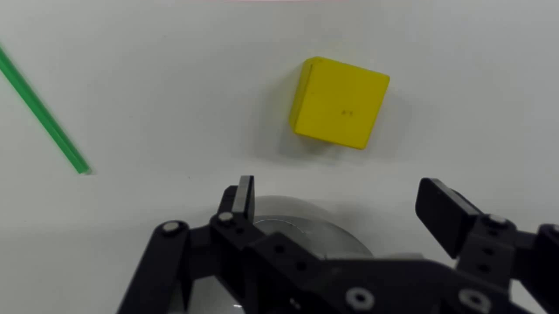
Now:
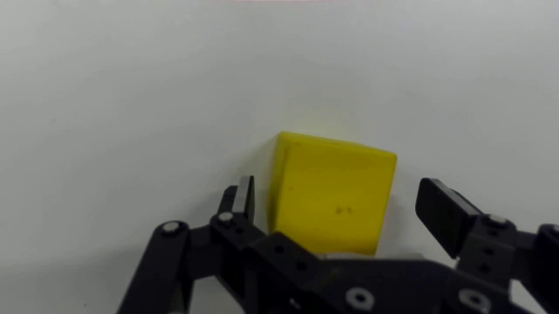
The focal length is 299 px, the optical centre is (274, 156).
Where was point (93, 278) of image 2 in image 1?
[193, 160]
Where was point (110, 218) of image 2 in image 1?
[205, 115]
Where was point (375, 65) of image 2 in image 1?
out of view
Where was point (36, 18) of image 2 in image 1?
out of view
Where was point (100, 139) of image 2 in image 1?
[198, 53]
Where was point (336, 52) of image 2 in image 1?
out of view
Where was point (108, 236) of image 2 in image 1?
[204, 128]
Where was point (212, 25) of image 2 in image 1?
out of view
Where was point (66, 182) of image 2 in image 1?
[173, 87]
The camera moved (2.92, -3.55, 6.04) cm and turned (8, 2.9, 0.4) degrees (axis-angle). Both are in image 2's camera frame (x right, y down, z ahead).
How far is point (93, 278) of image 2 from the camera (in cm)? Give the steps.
Same point in image 1: (193, 160)
Lens distortion: small
Without the rotation = (193, 160) rotated by (-8, -2.9, -0.4) degrees = (176, 203)
Shift in x = 176 - 93 = 83 px
Pixels from centre = 176 - 274 = -98 px
Depth = (focal length · move right - pixels from centre · move ahead) / shift = (299 · 2.92 - (-98) · 6.04) / 83 = (873.08 - (-591.92)) / 83 = 1465 / 83 = 17.7 cm
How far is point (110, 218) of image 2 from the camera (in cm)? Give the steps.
Same point in image 1: (205, 115)
Lens distortion: small
Without the rotation = (205, 115) rotated by (-8, -2.9, -0.4) degrees = (189, 157)
Shift in x = 189 - 110 = 79 px
Pixels from centre = 189 - 274 = -85 px
Depth = (focal length · move right - pixels from centre · move ahead) / shift = (299 · 2.92 - (-85) · 6.04) / 79 = (873.08 - (-513.4)) / 79 = 1386.48 / 79 = 17.6 cm
